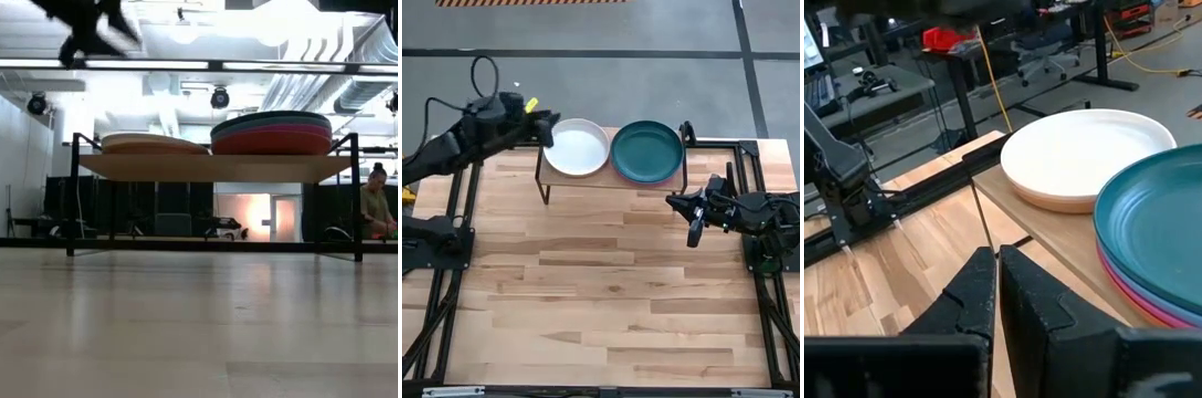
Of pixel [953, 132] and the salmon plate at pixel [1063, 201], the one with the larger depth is pixel [953, 132].
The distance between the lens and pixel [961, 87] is 2.70 m.
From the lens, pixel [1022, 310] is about 0.07 m away.
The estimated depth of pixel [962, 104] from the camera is 2.82 m.
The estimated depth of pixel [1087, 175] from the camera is 0.42 m.
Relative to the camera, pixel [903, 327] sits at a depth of 0.48 m.
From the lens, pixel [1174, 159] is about 0.32 m away.
